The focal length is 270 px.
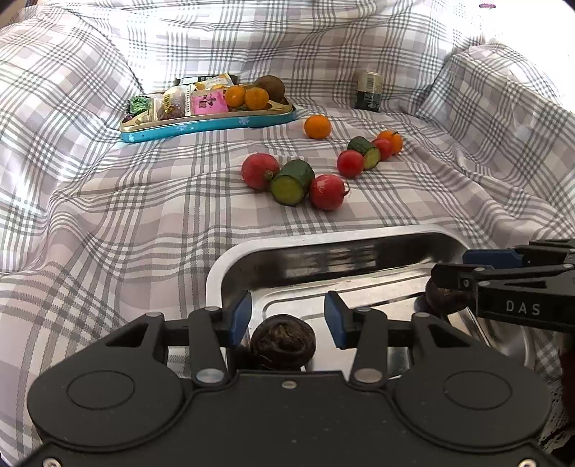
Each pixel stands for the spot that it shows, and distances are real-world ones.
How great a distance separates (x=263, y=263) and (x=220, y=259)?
0.03m

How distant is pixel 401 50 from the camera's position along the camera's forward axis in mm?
461

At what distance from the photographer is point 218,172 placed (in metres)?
0.29

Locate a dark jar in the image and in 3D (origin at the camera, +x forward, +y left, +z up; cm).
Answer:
(368, 90), at (50.7, -16.9, 31.6)

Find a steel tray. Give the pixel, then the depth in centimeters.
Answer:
[229,266], 19.8 centimeters

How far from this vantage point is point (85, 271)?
5.61 inches

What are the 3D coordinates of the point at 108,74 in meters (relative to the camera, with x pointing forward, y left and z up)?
(0.367, 0.361, 0.318)

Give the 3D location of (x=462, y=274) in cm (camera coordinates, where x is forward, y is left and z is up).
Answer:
(15.2, -11.5, -2.6)

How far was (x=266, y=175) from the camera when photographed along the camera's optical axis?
269 millimetres

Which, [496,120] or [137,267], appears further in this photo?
[496,120]

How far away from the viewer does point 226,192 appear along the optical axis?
0.28 metres

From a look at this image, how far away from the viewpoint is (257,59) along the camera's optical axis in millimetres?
498

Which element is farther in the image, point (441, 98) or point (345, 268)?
point (441, 98)

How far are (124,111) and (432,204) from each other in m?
0.56

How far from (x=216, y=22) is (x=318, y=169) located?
0.42 metres

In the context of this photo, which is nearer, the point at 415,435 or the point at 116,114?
the point at 415,435

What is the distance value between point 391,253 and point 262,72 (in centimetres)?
50.9

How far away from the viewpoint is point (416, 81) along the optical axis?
50.1cm

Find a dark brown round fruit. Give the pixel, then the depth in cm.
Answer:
(283, 346), 16.2 cm

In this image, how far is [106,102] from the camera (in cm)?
37.0

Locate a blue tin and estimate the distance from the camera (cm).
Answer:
(215,124), 38.0 cm
